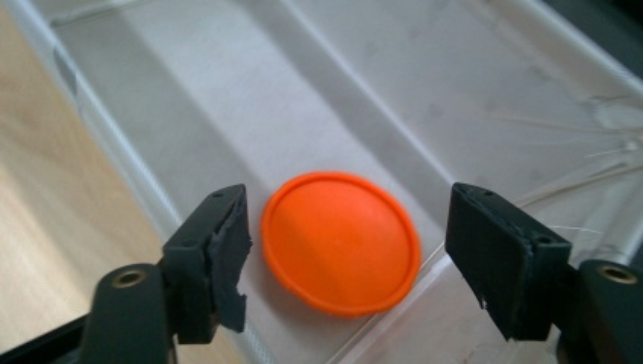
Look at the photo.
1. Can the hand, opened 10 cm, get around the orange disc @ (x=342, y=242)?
no
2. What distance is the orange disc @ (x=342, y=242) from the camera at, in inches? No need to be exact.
12
